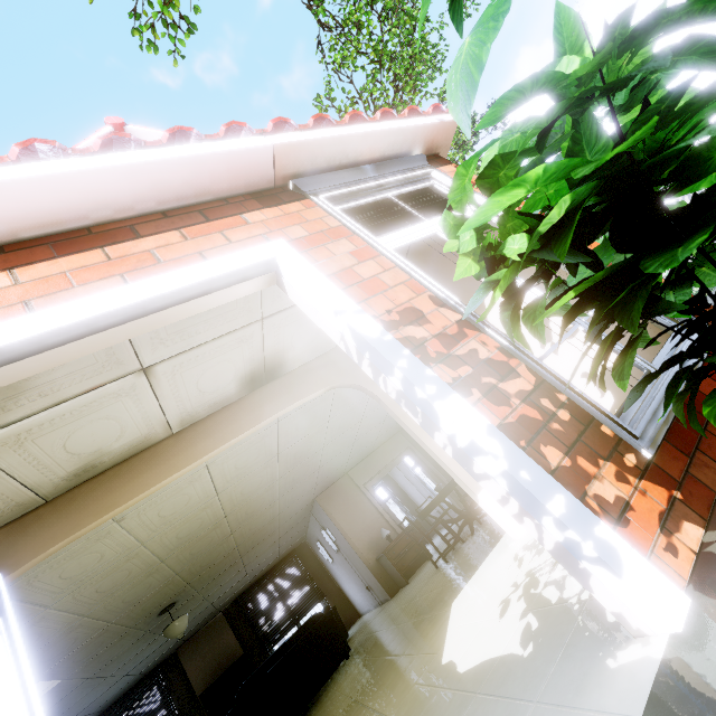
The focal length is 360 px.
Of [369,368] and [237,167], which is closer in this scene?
[369,368]

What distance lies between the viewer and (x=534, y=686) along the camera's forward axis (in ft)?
4.65

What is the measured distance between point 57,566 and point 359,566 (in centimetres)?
660

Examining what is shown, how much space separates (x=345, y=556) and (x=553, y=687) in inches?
350

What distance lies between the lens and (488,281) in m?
1.45

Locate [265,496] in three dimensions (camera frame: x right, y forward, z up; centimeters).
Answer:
(-166, 643, -248)

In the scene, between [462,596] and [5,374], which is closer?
[5,374]

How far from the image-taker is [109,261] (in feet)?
5.65

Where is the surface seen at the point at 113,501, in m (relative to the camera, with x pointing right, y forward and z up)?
(-2.01, 2.94, -1.18)

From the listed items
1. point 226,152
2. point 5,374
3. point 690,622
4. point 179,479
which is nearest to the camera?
point 690,622

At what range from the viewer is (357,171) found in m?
2.73

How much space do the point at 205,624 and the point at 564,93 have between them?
43.5 ft

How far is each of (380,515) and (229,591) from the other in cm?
456

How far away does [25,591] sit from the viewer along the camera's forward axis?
3498 mm

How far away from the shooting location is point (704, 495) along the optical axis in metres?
1.42

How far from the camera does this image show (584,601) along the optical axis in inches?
63.1

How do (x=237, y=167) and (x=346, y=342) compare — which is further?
(x=237, y=167)

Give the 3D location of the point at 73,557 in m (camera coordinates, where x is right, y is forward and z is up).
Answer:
(-2.92, 3.67, -2.05)

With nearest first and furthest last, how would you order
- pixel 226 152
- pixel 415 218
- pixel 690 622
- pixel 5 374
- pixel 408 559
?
pixel 690 622 < pixel 5 374 < pixel 226 152 < pixel 415 218 < pixel 408 559

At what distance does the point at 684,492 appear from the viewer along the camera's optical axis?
141cm

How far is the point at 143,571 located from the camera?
5.03 metres

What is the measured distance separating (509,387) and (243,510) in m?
5.80

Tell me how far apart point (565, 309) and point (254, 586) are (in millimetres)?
12390
